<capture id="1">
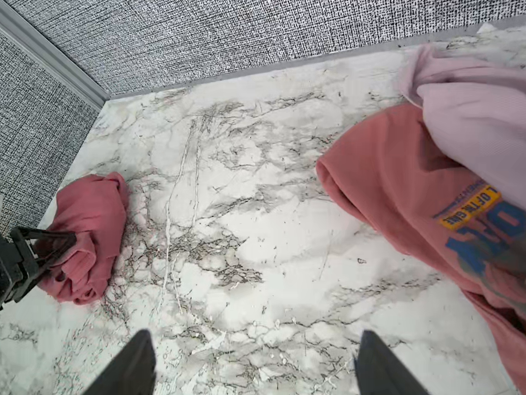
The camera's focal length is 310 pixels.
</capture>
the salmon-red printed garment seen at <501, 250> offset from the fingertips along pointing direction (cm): 10.3
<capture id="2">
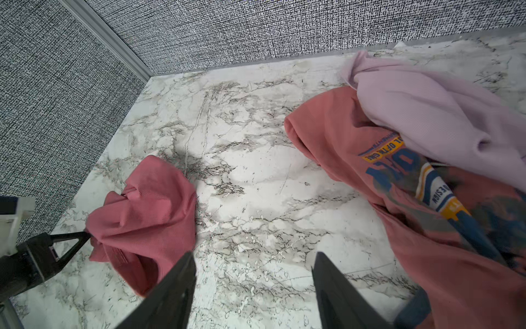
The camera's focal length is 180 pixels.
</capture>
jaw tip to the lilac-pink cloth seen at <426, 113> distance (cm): 19.0
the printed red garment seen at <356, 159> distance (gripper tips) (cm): 17.2
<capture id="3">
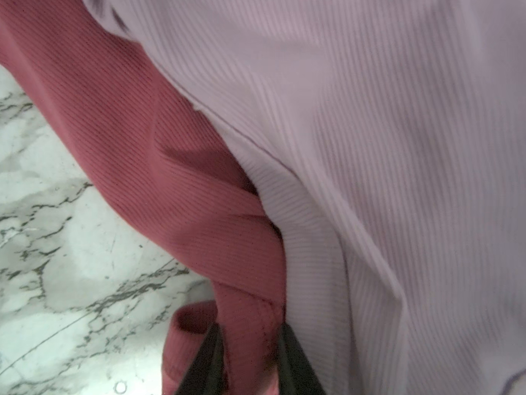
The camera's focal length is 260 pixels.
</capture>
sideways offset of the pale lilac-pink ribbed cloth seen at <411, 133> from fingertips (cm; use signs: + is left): -4.8
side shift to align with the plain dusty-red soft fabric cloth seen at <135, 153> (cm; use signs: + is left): +4.4
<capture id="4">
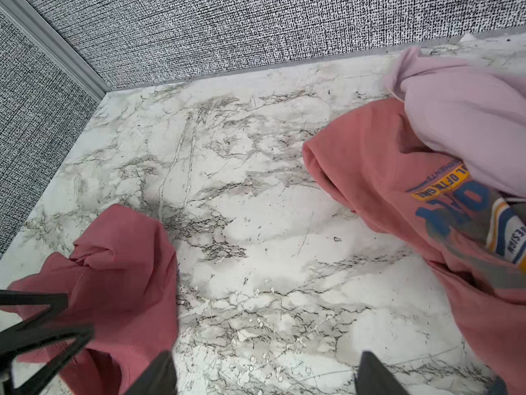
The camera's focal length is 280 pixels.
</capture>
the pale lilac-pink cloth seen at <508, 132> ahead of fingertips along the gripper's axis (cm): 10.9
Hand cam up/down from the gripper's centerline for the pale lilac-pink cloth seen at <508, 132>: up
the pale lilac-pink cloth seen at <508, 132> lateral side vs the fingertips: right
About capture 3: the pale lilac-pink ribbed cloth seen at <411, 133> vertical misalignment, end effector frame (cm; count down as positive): -6.9
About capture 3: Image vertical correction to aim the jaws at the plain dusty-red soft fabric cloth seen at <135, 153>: up
